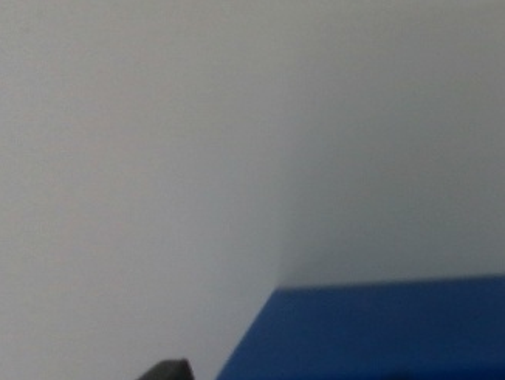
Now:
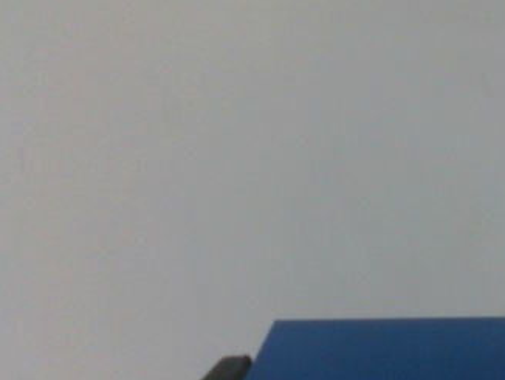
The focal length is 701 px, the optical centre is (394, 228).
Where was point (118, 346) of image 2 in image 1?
out of view
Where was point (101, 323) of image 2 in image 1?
out of view
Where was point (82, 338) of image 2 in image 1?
out of view
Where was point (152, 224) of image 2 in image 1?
out of view
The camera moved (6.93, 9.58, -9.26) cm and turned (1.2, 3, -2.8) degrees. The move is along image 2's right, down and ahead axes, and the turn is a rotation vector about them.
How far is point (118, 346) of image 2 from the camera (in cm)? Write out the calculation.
Same point in image 1: out of view, so can't triangulate
Estimated depth ≈ 25.7 cm
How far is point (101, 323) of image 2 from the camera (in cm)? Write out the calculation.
Same point in image 1: out of view, so can't triangulate
Estimated depth ≈ 25.6 cm
